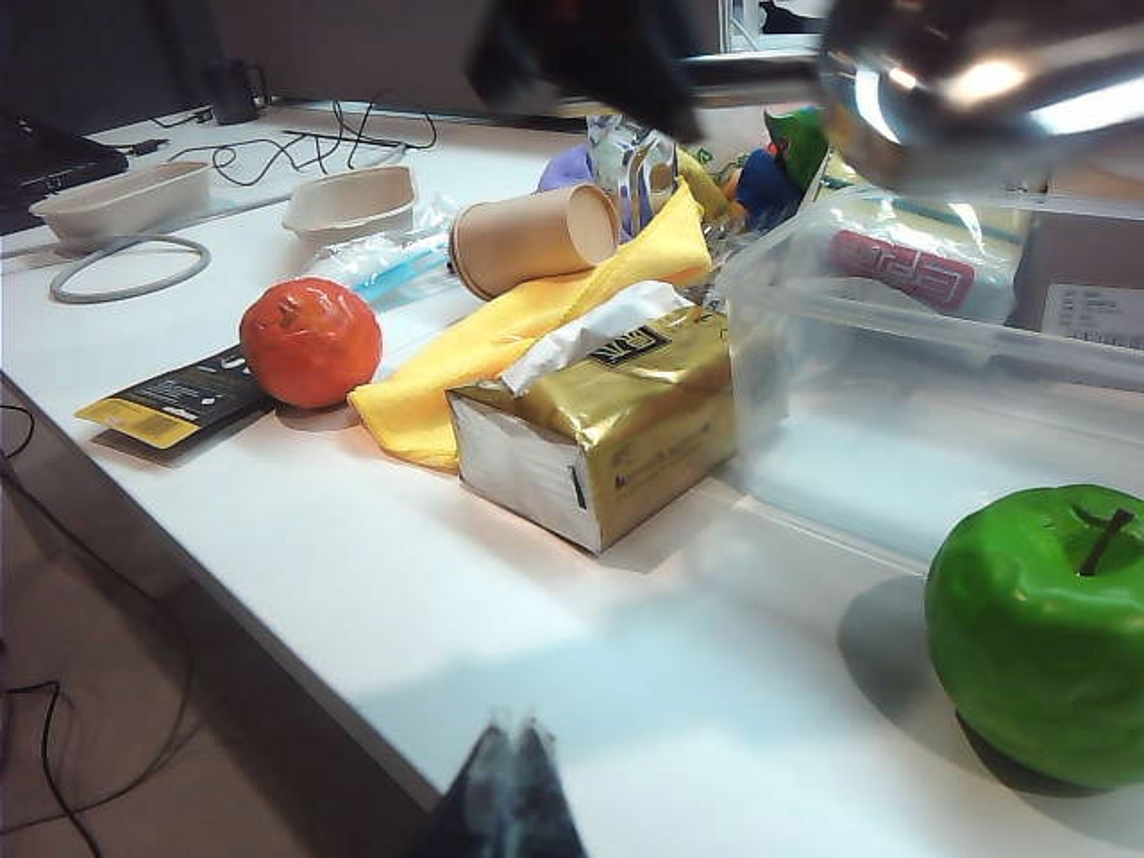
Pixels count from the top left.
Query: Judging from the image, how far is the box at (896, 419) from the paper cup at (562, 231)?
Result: About 27.8 centimetres apart.
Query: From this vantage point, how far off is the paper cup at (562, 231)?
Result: Its depth is about 51.0 centimetres.
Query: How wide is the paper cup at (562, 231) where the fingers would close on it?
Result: Close to 5.5 centimetres.
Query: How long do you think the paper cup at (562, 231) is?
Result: That's around 11.7 centimetres.
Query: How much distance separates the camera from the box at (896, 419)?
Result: Around 29.4 centimetres.
